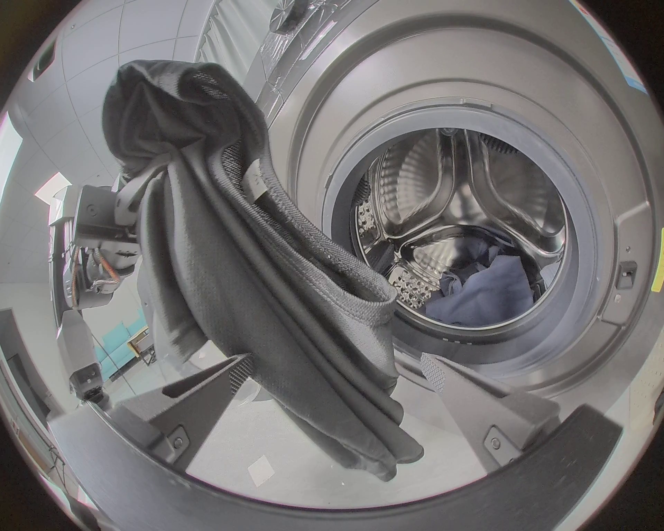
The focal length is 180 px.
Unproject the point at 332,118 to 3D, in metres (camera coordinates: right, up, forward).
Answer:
(0.001, 0.155, 0.158)

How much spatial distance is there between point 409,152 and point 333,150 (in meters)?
0.307

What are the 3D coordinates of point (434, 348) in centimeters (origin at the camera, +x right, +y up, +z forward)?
(16.5, -13.5, 25.0)

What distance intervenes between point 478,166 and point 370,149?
296 millimetres

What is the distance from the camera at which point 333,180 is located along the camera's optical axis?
19.4 cm

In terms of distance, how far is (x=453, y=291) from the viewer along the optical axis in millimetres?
324

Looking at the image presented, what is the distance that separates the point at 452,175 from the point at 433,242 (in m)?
0.189

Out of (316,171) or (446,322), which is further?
(446,322)

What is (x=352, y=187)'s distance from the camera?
0.218 metres

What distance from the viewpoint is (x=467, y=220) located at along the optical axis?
34.0cm

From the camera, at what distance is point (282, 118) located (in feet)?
0.600

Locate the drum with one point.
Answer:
(470, 229)

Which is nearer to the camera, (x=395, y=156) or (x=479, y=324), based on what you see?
(x=479, y=324)

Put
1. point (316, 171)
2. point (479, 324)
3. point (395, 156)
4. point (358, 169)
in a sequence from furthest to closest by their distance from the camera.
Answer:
point (395, 156)
point (479, 324)
point (316, 171)
point (358, 169)

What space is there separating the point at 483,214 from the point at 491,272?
13.8cm

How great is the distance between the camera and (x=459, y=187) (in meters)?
0.313

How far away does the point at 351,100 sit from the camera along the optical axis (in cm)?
13.2

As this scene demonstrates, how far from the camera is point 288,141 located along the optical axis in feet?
0.653
